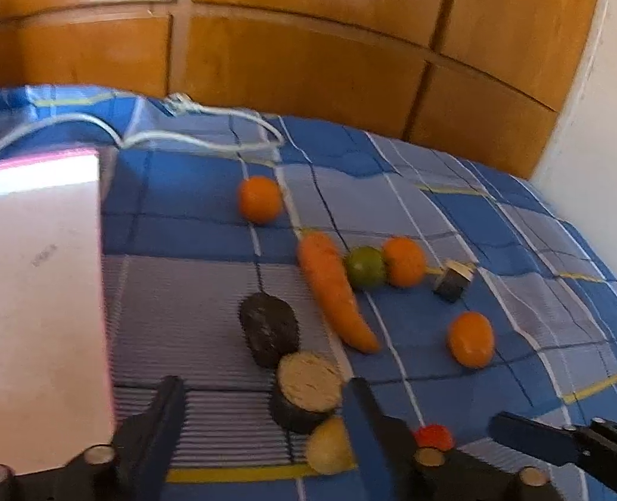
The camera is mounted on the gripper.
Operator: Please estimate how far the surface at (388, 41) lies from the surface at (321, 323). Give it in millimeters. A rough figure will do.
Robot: 464 mm
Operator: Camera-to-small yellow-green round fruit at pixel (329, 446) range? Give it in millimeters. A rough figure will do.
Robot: 144 mm
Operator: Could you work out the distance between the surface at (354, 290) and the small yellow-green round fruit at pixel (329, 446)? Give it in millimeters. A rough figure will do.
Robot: 137 mm
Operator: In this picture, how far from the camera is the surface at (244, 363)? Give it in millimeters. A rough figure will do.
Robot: 191 mm
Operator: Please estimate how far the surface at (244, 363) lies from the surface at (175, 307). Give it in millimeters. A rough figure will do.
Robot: 56 mm
